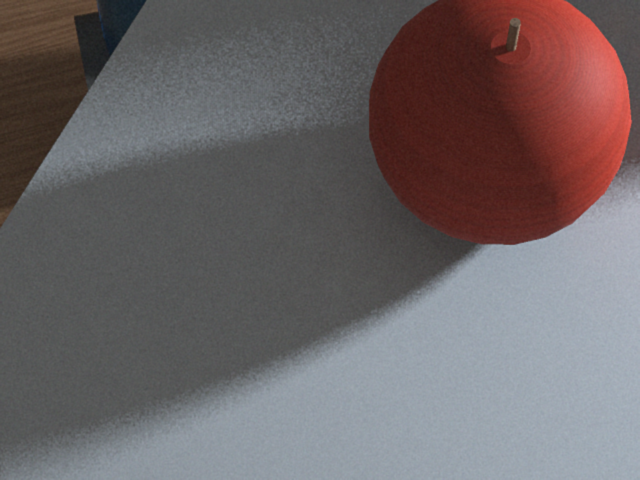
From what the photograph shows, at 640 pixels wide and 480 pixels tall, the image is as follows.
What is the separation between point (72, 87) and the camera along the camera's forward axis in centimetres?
121.6

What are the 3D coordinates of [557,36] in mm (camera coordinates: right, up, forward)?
(57, 49, 390)

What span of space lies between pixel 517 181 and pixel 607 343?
58 millimetres

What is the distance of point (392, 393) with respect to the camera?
16.21 inches

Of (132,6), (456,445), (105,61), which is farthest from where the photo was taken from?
(105,61)

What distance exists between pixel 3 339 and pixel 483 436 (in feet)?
0.41

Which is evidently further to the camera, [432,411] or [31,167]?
[31,167]

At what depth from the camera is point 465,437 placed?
40.6cm

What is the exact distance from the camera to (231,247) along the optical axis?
431 mm

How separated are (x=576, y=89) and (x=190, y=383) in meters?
0.12

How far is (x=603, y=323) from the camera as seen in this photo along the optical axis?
1.381 ft

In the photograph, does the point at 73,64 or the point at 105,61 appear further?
the point at 73,64

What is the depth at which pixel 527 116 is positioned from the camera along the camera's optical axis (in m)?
0.38

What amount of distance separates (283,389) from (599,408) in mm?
80

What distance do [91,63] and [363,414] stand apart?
0.68 meters

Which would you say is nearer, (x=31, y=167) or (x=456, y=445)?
(x=456, y=445)

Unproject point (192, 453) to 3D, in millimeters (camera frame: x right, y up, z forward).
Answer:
(-32, -53, 404)

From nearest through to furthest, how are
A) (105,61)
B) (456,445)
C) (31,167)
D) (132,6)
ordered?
(456,445) → (132,6) → (105,61) → (31,167)

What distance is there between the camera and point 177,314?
16.62 inches

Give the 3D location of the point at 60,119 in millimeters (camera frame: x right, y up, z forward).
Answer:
(-193, 89, 1203)

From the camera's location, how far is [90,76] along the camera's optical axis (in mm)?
1047

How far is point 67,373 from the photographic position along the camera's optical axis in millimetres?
414

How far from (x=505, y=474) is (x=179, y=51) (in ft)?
0.50
